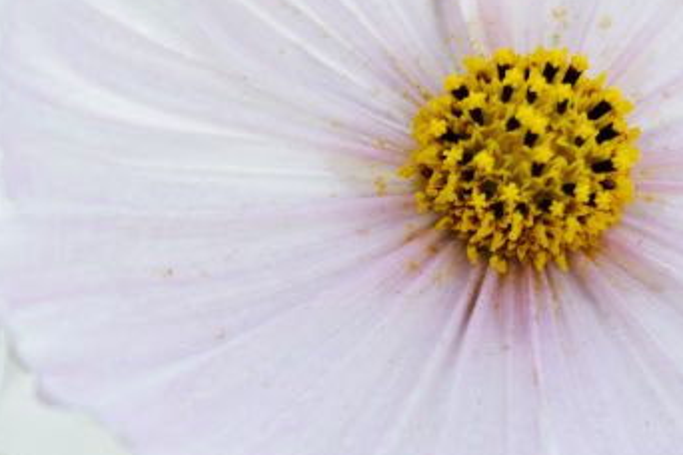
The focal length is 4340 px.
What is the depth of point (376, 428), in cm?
27.7
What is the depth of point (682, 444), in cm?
27.3
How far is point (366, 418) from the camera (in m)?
0.28
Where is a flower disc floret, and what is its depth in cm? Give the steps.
Position in the image: (524, 158)
Edge pixels: (412, 156), (638, 160)
Apparent size = √((638 - 412)² + (160 - 156)²) = 226 px
Actual size ≈ 1.5 cm
Distance = focal length · actual size / apparent size = 4340 · 1.5 / 226 = 28.8 cm
